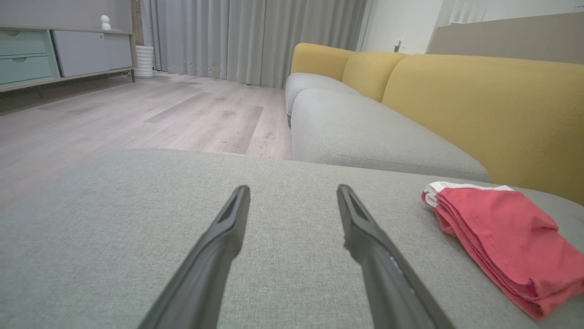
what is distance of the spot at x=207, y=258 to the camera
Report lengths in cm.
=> 6.8 cm
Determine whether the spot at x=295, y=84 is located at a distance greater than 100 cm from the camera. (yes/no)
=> yes
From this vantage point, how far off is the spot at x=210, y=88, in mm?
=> 2682 mm
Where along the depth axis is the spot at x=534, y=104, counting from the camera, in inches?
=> 23.9 in
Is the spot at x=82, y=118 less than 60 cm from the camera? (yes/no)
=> no
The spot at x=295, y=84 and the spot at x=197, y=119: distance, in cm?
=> 84.2 cm
